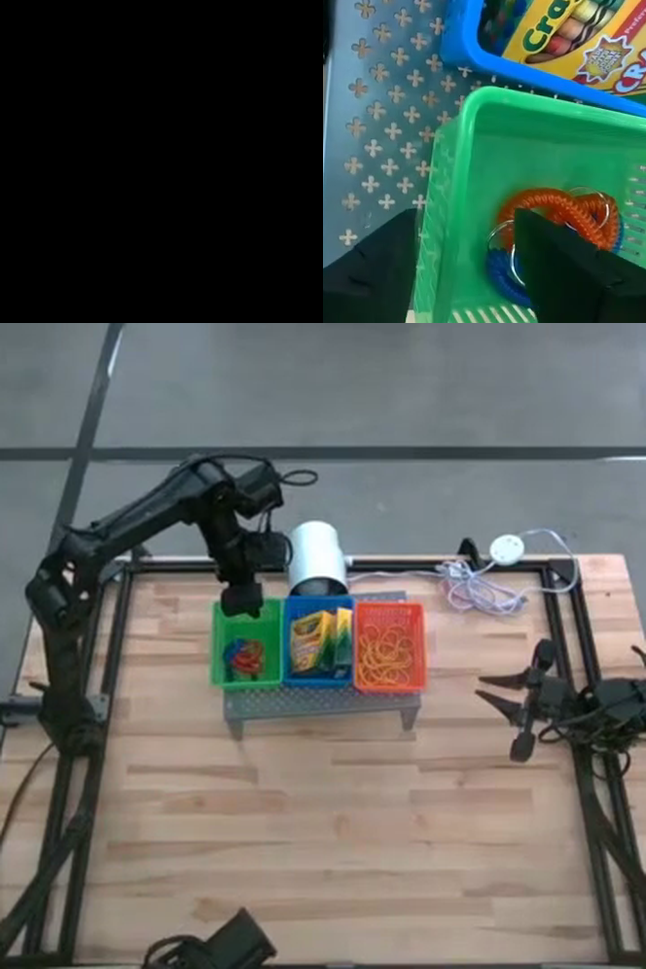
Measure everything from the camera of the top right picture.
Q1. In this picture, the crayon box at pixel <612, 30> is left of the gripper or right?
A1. right

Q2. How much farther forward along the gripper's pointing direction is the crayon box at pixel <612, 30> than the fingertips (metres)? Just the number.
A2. 0.038

